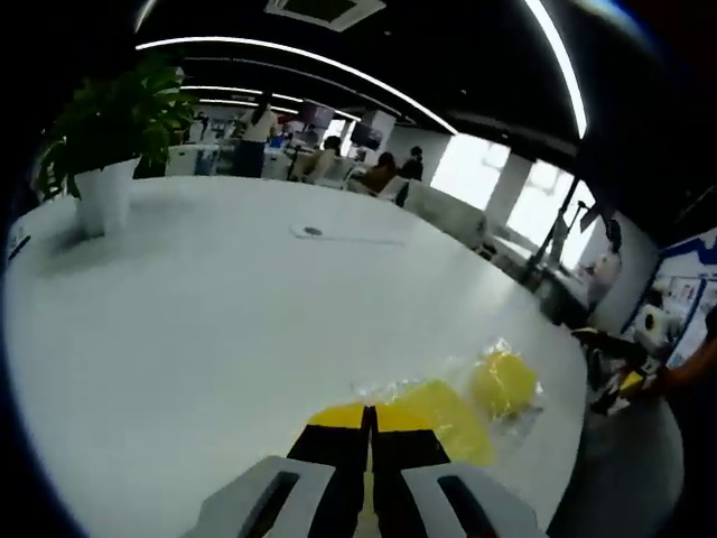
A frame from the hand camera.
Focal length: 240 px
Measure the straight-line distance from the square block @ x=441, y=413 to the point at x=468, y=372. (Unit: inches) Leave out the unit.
5.2

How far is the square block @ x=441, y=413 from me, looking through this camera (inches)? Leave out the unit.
5.7

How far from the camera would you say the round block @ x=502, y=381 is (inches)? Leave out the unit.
8.0

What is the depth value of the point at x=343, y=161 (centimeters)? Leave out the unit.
247.6

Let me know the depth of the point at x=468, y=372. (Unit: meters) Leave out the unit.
0.259

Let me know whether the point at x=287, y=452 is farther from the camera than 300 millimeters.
no

